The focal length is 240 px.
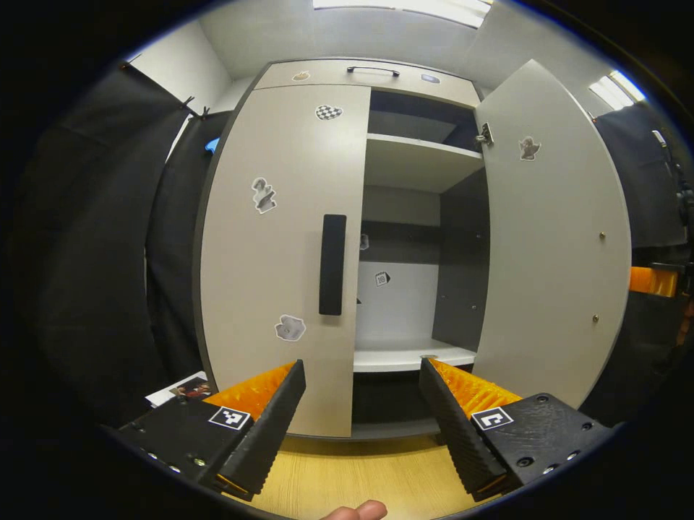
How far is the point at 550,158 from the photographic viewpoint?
0.611 feet

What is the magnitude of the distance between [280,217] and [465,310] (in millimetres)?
431

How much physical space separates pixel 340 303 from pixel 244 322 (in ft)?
0.517

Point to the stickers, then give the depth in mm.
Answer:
(263, 195), 321 mm

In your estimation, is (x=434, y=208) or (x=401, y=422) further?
(x=434, y=208)

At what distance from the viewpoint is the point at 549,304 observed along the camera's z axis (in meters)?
0.207

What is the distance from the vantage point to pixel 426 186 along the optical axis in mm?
579

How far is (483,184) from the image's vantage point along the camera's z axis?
38.3 cm

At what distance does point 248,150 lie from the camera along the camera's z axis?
31.9 cm

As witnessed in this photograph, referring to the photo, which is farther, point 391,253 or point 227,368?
point 391,253

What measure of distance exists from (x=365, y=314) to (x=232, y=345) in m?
0.410

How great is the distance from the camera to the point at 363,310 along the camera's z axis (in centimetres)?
64.9

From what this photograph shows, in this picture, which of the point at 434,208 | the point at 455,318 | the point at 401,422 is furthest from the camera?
the point at 434,208

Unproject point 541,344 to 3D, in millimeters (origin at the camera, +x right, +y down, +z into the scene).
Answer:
(256, 129, 208)

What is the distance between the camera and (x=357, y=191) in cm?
32.5

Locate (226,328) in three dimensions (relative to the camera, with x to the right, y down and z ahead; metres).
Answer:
(-0.193, 0.120, 0.316)

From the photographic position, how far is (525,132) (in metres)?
0.221

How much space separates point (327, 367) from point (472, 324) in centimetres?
30.9
